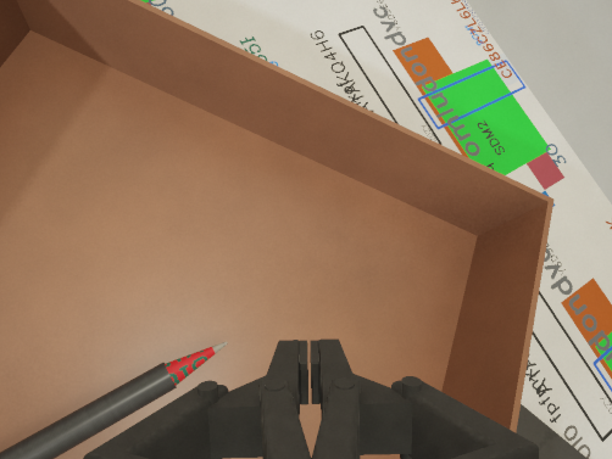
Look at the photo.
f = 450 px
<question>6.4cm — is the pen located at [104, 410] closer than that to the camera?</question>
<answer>nope</answer>
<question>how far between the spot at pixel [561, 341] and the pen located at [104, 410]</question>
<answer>20.8cm</answer>
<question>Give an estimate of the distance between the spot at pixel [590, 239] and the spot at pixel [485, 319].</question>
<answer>10.7cm</answer>
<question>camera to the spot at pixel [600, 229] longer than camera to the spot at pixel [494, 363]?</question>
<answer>yep</answer>
